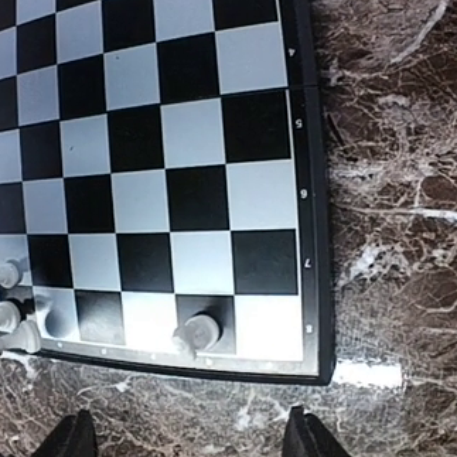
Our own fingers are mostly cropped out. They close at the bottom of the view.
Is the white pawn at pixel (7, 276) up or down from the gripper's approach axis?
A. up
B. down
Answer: B
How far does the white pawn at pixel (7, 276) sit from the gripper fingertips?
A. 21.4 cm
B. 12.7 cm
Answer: A
